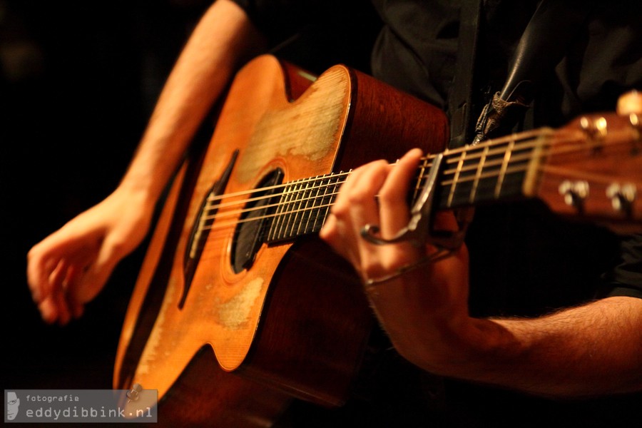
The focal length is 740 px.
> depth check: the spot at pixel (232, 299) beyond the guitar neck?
Yes
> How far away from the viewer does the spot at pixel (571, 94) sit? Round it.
~126 cm
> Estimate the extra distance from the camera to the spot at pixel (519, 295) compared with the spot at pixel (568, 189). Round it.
~49 cm
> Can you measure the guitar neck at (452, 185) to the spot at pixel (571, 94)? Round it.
~41 cm
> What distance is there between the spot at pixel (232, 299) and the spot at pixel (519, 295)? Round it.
~53 cm
